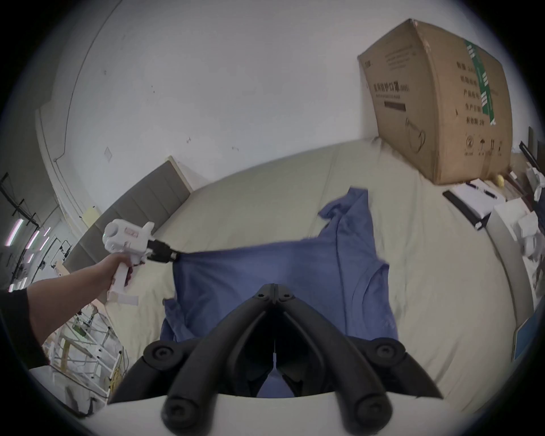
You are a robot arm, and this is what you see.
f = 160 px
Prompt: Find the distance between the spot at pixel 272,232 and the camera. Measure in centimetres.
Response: 45.5 centimetres

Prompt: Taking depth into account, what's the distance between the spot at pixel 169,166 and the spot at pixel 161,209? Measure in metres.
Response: 0.386 metres

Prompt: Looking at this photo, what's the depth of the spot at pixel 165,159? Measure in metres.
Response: 1.187 metres

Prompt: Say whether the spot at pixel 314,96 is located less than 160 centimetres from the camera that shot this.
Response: Yes

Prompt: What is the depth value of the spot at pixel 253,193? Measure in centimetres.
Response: 71.2 centimetres

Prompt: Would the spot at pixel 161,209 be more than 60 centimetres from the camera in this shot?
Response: Yes

